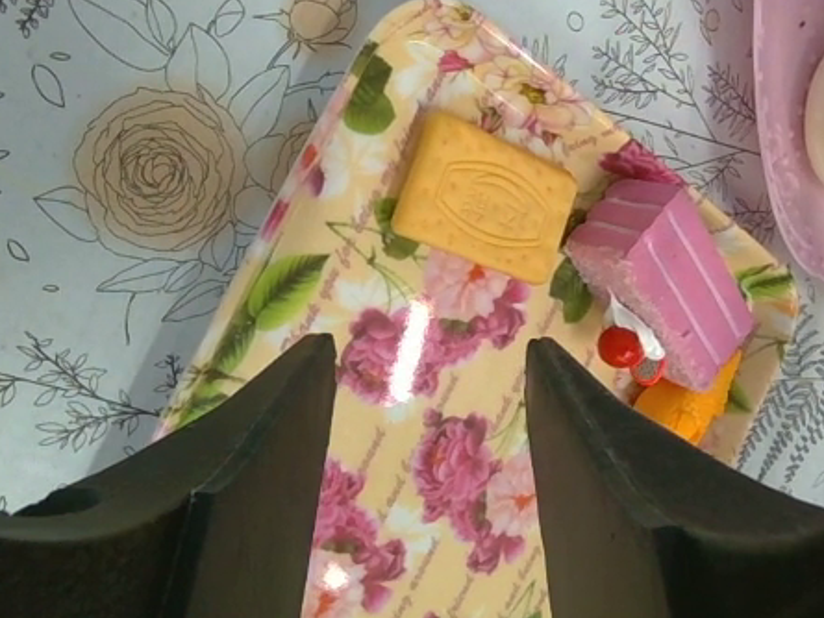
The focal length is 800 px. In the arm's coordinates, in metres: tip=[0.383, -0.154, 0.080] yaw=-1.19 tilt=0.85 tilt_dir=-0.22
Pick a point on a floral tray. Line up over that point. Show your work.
Floral tray: at (424, 602)
Where the gripper would land: (288, 276)
Gap right in the image ~ 0.042 m
Gap up in the image ~ -0.111 m
Image right, in the arm's axes = (cos(yaw), sin(yaw)) = (cos(-1.19), sin(-1.19)) = (0.372, -0.928)
Image up, in the arm's axes = (-sin(yaw), cos(yaw)) = (0.928, 0.372)
Move = gap right * image right + gap up * image up = 0.042 * (0.372, -0.928) + (-0.111) * (0.928, 0.372) = (-0.087, -0.080) m
Target = tip + move = (0.383, -0.154) + (-0.087, -0.080) = (0.296, -0.234) m
Length of the move = sqrt((-0.087)**2 + (-0.080)**2) = 0.118 m
Lined up to begin with (within 0.02 m)? 0.118 >= 0.02, so no
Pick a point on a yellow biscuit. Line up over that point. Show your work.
Yellow biscuit: at (486, 204)
Where the gripper would land: (288, 276)
Gap right in the image ~ 0.056 m
Gap up in the image ~ 0.015 m
Image right, in the arm's axes = (cos(yaw), sin(yaw)) = (cos(-1.19), sin(-1.19)) = (0.372, -0.928)
Image up, in the arm's axes = (-sin(yaw), cos(yaw)) = (0.928, 0.372)
Move = gap right * image right + gap up * image up = 0.056 * (0.372, -0.928) + 0.015 * (0.928, 0.372) = (0.035, -0.046) m
Target = tip + move = (0.383, -0.154) + (0.035, -0.046) = (0.418, -0.200) m
Length of the move = sqrt(0.035**2 + (-0.046)**2) = 0.058 m
Lined up to begin with (within 0.02 m)? 0.058 >= 0.02, so no
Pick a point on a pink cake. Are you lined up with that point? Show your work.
Pink cake: at (643, 252)
Where the gripper would land: (288, 276)
Gap right in the image ~ 0.099 m
Gap up in the image ~ 0.000 m
Image right, in the arm's axes = (cos(yaw), sin(yaw)) = (cos(-1.19), sin(-1.19)) = (0.372, -0.928)
Image up, in the arm's axes = (-sin(yaw), cos(yaw)) = (0.928, 0.372)
Move = gap right * image right + gap up * image up = 0.099 * (0.372, -0.928) + 0.000 * (0.928, 0.372) = (0.037, -0.092) m
Target = tip + move = (0.383, -0.154) + (0.037, -0.092) = (0.420, -0.246) m
Length of the move = sqrt(0.037**2 + (-0.092)**2) = 0.099 m
Lined up (within 0.02 m)? 0.099 >= 0.02, so no
